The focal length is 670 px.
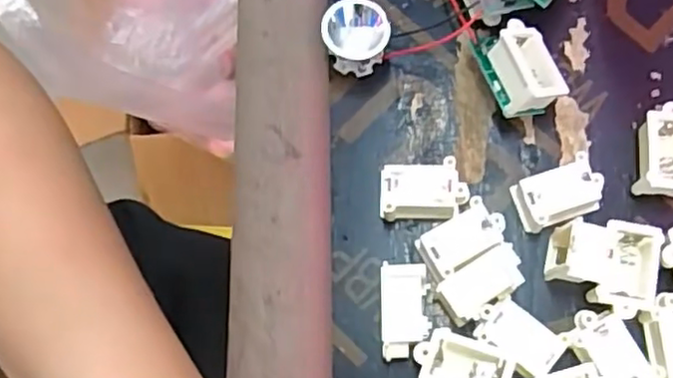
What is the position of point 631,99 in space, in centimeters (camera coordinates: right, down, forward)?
(10.5, -3.2, 23.0)

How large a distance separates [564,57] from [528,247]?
0.072m

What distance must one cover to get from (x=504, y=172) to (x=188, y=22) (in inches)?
18.27

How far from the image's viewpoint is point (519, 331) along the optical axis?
0.201m

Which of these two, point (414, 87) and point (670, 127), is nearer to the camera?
point (670, 127)

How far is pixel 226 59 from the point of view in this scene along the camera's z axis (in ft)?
2.583

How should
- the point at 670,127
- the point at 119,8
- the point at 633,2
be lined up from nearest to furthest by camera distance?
1. the point at 670,127
2. the point at 633,2
3. the point at 119,8

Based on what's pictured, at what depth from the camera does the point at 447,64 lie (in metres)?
0.242

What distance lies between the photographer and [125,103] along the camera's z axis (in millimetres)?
613

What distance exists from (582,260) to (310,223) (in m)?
0.088

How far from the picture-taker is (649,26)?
0.775 feet

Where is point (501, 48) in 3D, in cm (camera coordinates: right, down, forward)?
(5.6, -4.7, 22.5)

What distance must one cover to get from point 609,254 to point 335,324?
9.1 cm

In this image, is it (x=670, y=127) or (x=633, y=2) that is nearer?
(x=670, y=127)

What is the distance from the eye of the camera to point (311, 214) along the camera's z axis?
0.225 metres

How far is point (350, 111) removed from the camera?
24.2 centimetres

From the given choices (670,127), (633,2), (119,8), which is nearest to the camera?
(670,127)

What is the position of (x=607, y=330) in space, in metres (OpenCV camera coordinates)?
(0.084, 0.044, 0.197)

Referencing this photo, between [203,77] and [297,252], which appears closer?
[297,252]

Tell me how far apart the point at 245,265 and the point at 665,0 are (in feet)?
0.581

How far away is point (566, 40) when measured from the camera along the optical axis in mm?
240

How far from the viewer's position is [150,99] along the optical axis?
61.6 centimetres

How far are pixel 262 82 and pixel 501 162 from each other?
0.087 metres
